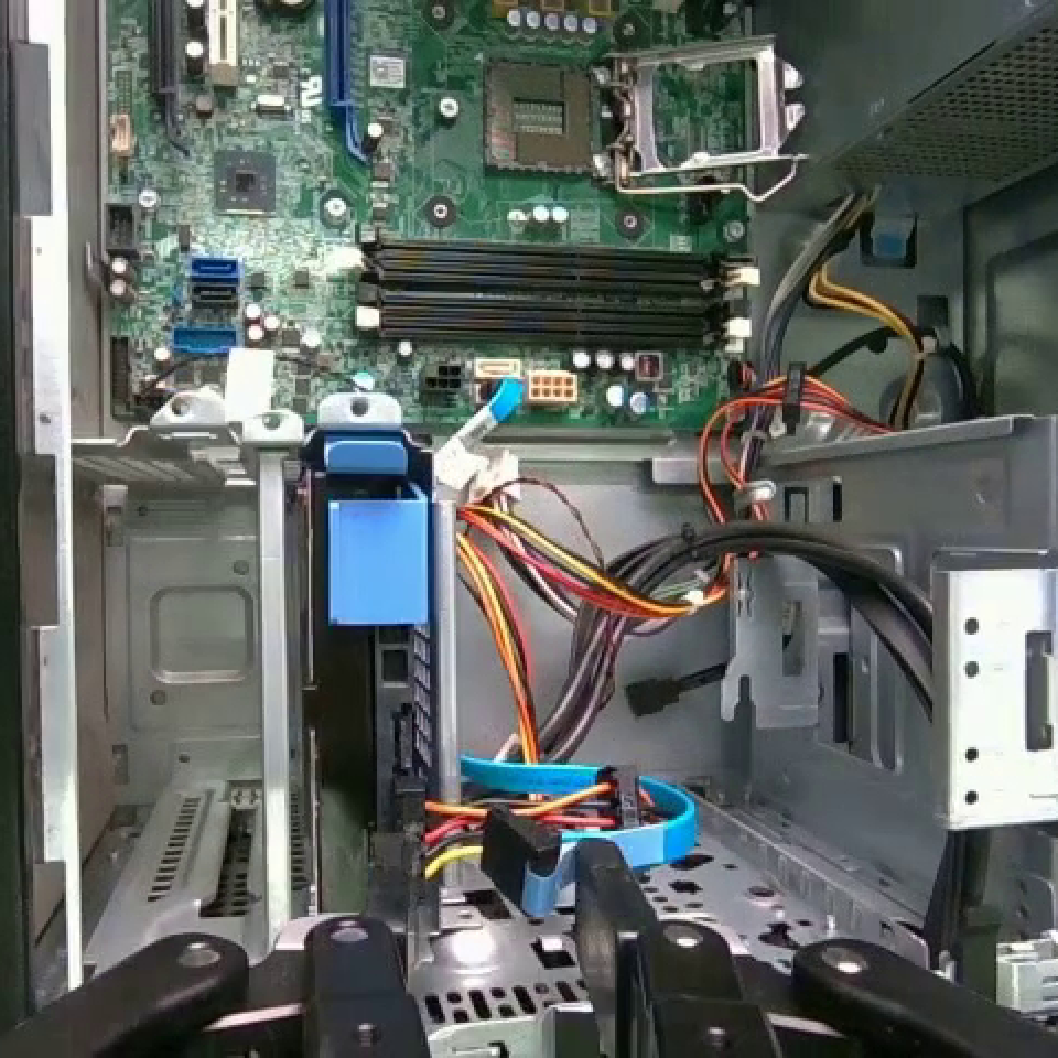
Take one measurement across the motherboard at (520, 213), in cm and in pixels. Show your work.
Real span ≈ 24.2 cm
Endpoints: (106, 213), (746, 213)
Apparent span = 746 − 106 = 640 px
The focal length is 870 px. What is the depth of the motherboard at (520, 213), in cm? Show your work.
Depth = focal length × real span ÷ apparent span = 870 × 24.2 ÷ 640 = 32.9 cm
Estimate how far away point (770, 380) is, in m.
0.338
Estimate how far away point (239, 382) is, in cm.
25.6
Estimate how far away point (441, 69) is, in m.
0.326
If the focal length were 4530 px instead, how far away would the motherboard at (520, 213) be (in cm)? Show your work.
Depth = focal length × real span ÷ apparent span = 4530 × 24.2 ÷ 640 = 171.3 cm
